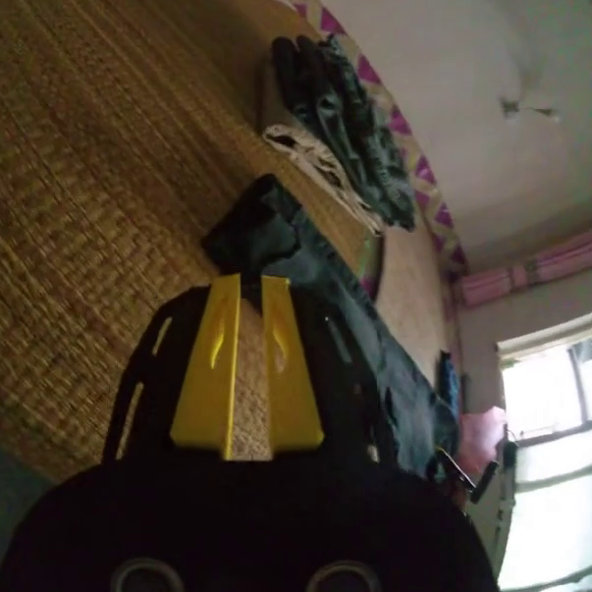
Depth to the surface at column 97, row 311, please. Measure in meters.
0.165
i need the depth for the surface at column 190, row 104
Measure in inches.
11.2
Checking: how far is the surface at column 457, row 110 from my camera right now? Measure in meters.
1.466
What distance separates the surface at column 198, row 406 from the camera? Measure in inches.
2.7
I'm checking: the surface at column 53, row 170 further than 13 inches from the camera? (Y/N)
N.
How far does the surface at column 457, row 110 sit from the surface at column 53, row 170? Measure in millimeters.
2193
